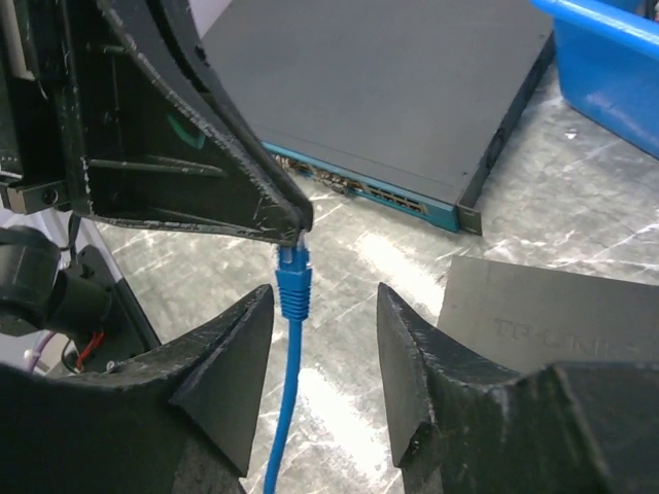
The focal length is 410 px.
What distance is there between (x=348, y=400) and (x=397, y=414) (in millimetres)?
250

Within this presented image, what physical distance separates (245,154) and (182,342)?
0.079 metres

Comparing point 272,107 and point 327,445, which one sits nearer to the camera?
point 327,445

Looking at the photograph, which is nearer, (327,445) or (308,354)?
(327,445)

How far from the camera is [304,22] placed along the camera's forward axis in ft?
1.626

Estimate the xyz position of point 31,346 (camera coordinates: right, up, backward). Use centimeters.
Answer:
(-38.7, -12.8, -50.8)

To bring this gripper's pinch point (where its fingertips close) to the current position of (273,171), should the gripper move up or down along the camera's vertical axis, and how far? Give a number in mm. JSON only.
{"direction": "up", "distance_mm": 47}

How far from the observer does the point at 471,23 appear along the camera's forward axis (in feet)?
1.296

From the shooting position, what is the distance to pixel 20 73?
0.425 feet

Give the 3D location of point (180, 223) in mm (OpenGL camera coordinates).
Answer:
(-61, 8, -158)

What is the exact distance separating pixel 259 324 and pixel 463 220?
25.4 cm

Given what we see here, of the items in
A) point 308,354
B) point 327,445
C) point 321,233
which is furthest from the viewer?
point 321,233

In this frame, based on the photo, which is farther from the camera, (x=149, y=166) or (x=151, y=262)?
(x=151, y=262)

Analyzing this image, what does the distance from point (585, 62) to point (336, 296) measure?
0.278 meters

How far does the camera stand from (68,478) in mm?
44

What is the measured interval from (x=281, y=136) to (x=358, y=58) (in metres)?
0.119

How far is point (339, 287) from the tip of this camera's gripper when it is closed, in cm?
22.8

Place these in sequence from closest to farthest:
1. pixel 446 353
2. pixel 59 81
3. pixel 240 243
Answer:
pixel 446 353, pixel 59 81, pixel 240 243

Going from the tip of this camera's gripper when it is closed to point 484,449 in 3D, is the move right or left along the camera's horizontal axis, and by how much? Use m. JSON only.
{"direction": "right", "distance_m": 0.023}

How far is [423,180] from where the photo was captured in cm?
34.1

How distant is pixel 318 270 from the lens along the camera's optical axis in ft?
1.287

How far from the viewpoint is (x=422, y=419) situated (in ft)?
0.218

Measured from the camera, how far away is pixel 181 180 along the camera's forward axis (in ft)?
0.515

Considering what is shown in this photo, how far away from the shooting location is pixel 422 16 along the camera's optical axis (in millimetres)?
423

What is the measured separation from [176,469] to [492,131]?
338 mm

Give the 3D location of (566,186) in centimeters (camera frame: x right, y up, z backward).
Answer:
(19.4, 4.9, -34.0)

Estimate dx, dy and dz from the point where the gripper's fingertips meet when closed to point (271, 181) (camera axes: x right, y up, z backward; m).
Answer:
(-0.020, 0.042, -0.004)
